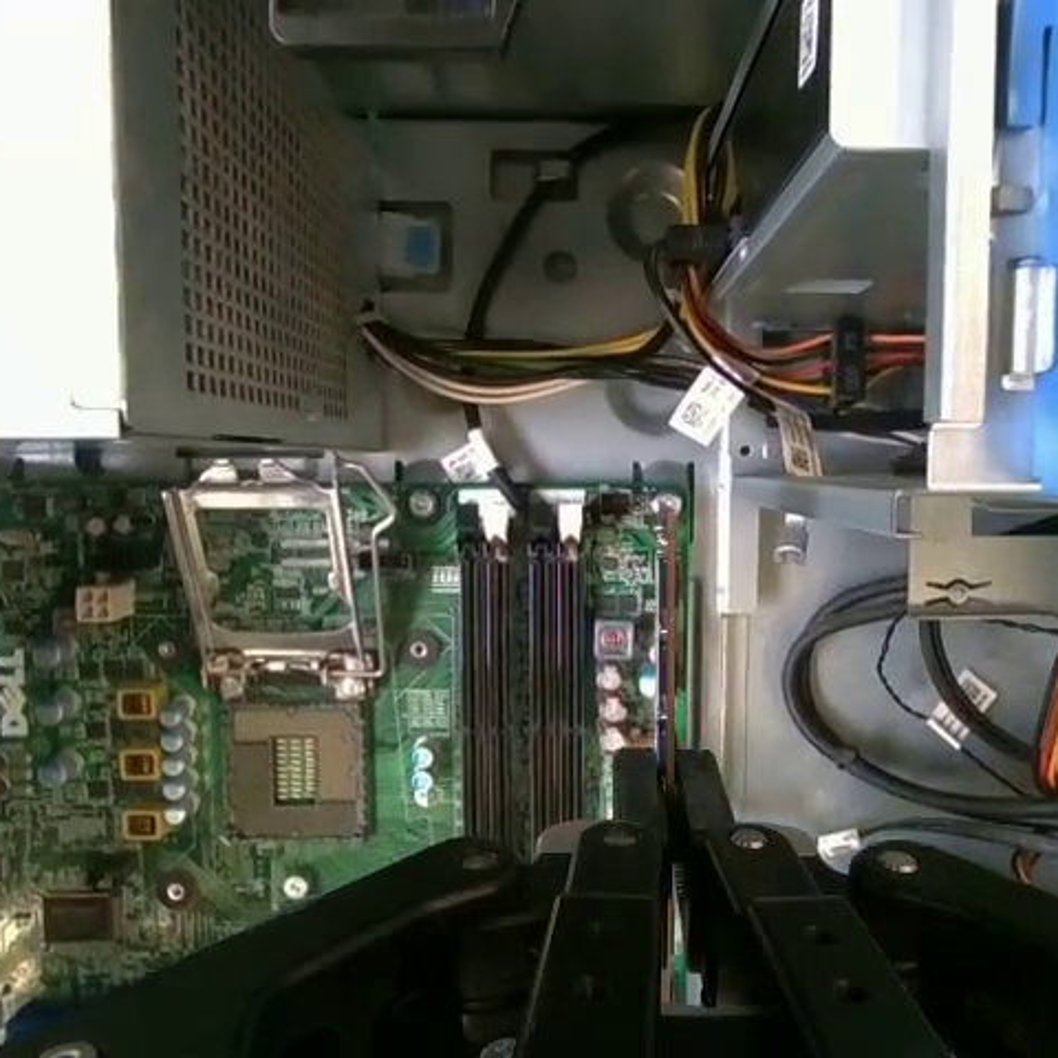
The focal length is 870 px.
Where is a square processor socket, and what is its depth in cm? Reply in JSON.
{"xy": [298, 781], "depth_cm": 26.3}
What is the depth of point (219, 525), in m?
0.254
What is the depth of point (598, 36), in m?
0.192
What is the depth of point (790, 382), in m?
0.231
